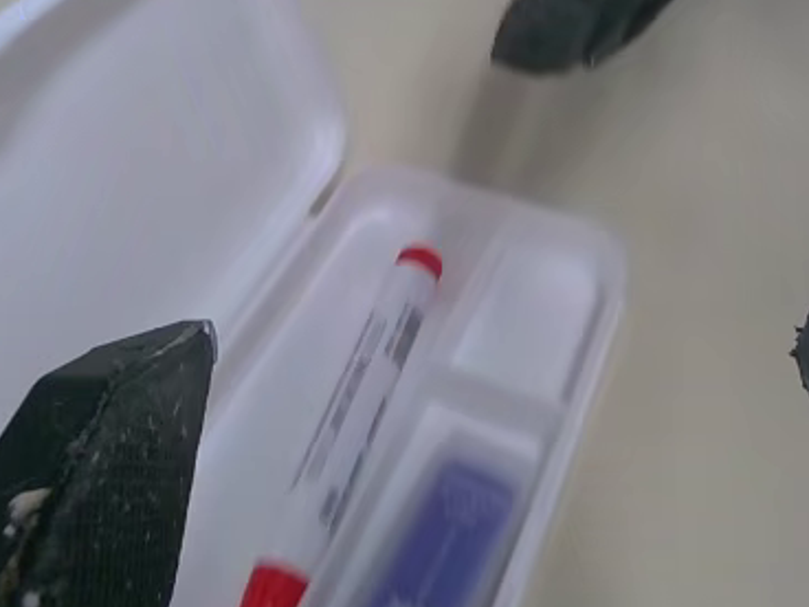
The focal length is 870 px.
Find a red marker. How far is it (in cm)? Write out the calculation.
Position in the image: (322, 487)
Edge pixels: (296, 478), (348, 501)
Span in the image = sqrt((348 - 296)^2 + (501 - 478)^2) = 57 px
Physical span ≈ 1.4 cm
Distance from the camera = focal length * physical span / span in the image = 870 * 1.4 / 57 = 21.4 cm
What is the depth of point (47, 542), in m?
0.061
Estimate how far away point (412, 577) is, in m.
0.193
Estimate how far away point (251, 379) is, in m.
0.227
